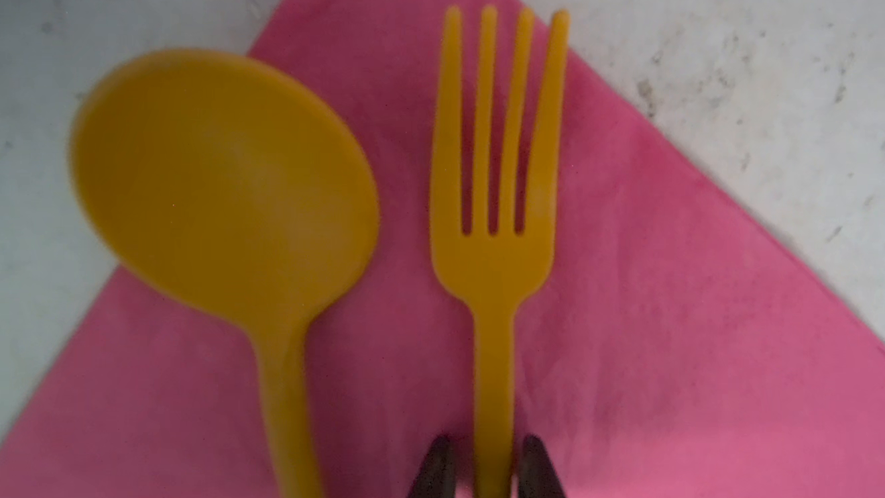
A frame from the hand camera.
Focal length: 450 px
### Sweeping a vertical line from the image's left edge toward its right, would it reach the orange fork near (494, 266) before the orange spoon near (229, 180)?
no

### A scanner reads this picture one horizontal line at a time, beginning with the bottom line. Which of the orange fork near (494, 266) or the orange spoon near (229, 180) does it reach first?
the orange fork

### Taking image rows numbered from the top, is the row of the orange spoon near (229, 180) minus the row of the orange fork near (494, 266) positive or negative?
negative

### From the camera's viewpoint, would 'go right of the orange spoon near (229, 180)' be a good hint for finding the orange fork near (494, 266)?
yes

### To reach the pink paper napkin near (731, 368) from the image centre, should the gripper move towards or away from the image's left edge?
away from

